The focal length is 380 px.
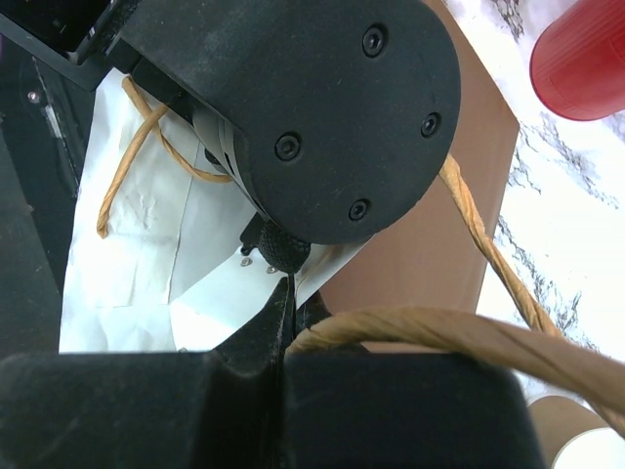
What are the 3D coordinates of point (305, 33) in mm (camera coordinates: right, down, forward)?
(-2, -36, 68)

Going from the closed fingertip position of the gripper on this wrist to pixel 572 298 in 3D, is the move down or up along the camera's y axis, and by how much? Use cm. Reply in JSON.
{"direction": "down", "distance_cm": 4.3}

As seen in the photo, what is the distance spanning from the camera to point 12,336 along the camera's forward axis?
16.64 inches

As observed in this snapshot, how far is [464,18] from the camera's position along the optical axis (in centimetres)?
37.6

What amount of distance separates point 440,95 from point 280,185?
0.046m

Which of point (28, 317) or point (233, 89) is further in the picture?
point (28, 317)

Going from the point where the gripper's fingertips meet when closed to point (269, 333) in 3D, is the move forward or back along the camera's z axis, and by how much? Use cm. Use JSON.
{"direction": "back", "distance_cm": 5.9}

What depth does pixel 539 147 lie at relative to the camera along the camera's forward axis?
14.88 inches

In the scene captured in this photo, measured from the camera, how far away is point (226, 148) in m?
0.095

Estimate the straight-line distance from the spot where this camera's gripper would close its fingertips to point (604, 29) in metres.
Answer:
0.300

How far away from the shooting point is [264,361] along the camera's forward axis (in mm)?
73

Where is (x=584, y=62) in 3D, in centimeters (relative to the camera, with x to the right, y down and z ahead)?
(21.5, -13.9, 30.2)

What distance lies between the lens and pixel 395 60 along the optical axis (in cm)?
8.1

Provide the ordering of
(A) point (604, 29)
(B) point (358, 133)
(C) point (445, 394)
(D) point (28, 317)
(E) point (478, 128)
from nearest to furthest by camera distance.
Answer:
1. (C) point (445, 394)
2. (B) point (358, 133)
3. (A) point (604, 29)
4. (E) point (478, 128)
5. (D) point (28, 317)

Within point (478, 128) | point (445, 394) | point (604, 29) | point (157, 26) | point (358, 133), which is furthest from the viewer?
point (478, 128)

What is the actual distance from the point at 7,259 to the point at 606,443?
0.600 metres

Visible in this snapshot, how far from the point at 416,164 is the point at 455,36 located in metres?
0.344

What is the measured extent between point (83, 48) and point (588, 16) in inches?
13.64

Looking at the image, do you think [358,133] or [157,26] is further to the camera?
[358,133]

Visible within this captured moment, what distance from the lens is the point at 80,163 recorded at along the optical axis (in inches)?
16.13

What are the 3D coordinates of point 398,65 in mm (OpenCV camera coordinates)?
(18, -37, 83)

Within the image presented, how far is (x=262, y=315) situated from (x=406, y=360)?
0.075m

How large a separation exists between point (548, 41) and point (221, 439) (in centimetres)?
42.8

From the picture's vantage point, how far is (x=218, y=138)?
102 mm

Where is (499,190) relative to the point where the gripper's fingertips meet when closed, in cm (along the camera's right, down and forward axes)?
(19.0, -6.6, 23.0)

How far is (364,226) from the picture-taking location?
0.104 meters

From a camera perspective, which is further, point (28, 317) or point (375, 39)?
point (28, 317)
